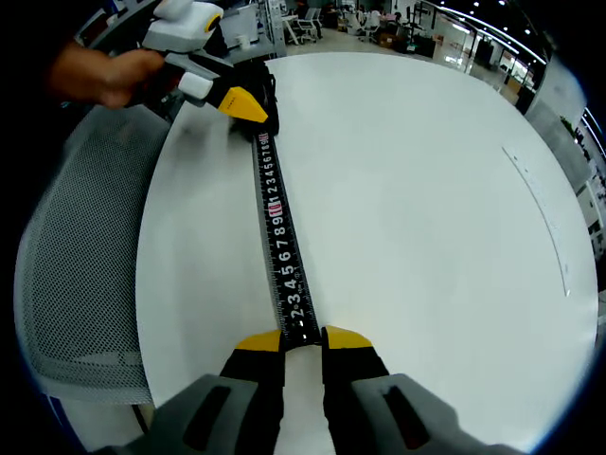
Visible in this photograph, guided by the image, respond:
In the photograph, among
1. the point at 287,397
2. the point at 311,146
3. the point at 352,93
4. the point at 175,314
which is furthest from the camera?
the point at 352,93

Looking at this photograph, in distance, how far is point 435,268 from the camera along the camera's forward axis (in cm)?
14.4

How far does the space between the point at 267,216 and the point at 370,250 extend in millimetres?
87

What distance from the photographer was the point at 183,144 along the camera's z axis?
0.24 m

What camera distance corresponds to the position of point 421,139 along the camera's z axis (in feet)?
0.68

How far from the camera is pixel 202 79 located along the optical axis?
124mm

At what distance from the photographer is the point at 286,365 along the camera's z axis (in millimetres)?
123

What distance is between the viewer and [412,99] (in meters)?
0.26

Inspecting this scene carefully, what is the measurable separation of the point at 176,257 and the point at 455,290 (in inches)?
10.18

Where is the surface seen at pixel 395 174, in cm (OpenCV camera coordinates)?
(9.1, -6.1, 18.4)

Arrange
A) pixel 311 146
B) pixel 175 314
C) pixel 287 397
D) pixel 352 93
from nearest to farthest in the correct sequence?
pixel 287 397
pixel 175 314
pixel 311 146
pixel 352 93

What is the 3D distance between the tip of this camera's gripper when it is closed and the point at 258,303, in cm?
4.5

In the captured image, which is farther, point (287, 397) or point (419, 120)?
point (419, 120)

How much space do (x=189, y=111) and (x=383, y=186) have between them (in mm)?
375

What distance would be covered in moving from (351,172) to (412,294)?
12.5 centimetres

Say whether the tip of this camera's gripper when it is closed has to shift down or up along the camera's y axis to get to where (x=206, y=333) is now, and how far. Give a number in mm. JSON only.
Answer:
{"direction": "down", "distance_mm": 19}

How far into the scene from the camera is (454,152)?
199 millimetres

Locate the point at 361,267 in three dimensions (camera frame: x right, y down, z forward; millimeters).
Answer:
(43, 26, 150)

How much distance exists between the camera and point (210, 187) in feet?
0.64

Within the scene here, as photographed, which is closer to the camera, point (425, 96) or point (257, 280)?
point (257, 280)

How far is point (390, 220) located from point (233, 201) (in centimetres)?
14.7

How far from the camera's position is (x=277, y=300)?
12.3 centimetres

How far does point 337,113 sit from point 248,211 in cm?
18.0

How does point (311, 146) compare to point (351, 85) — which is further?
point (351, 85)

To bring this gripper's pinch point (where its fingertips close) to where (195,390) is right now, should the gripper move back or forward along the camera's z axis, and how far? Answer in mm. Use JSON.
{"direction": "back", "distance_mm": 80}

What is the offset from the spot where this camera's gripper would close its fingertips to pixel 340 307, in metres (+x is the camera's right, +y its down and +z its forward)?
(0.021, -0.008, 0.013)

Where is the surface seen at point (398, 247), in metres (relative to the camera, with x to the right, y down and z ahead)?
(0.076, 0.011, 0.154)
